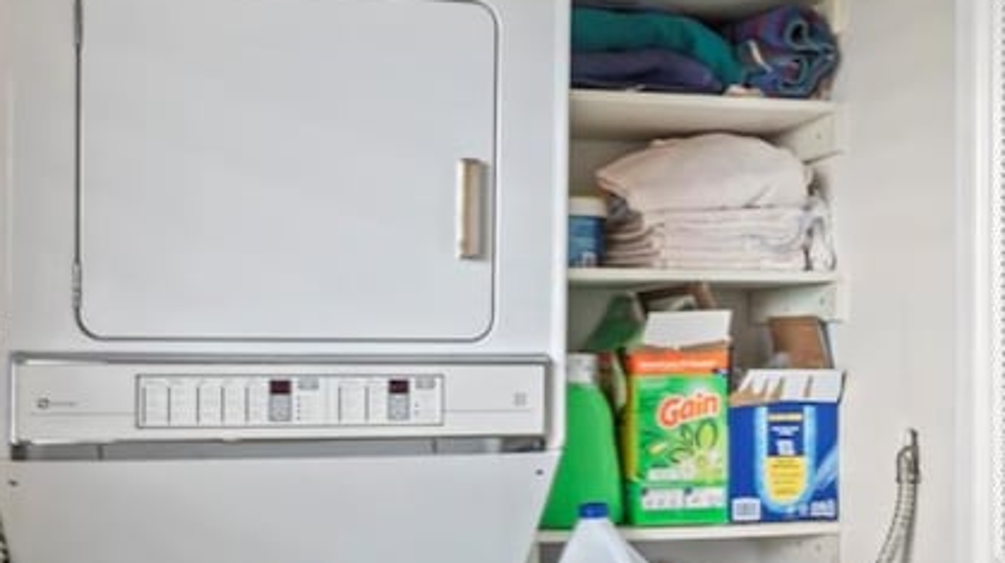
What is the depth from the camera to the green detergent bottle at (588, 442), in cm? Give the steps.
Edge pixels: (590, 354), (562, 532)
Real size across the view: about 32.8 cm
Size in pixels = sqrt((590 - 562)^2 + (532 - 354)^2) = 180 px
Focal length: about 1170 px
Depth = focal length * real size / size in pixels = 1170 * 32.8 / 180 = 213.2 cm
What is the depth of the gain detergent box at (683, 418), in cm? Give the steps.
Edge pixels: (677, 309), (673, 528)
Real size across the view: about 39.7 cm
Size in pixels = sqrt((677 - 673)^2 + (528 - 309)^2) = 219 px
Depth = focal length * real size / size in pixels = 1170 * 39.7 / 219 = 212.1 cm
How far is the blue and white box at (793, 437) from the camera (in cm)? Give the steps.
Edge pixels: (786, 368), (786, 524)
Real size across the view: about 29.2 cm
Size in pixels = 524 - 368 = 156 px
Depth = focal length * real size / size in pixels = 1170 * 29.2 / 156 = 219.0 cm
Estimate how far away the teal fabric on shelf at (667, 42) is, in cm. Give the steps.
Edge pixels: (570, 44), (736, 56)
Real size across the view: about 30.7 cm
Size in pixels = sqrt((736 - 570)^2 + (56 - 44)^2) = 166 px
Depth = focal length * real size / size in pixels = 1170 * 30.7 / 166 = 216.4 cm
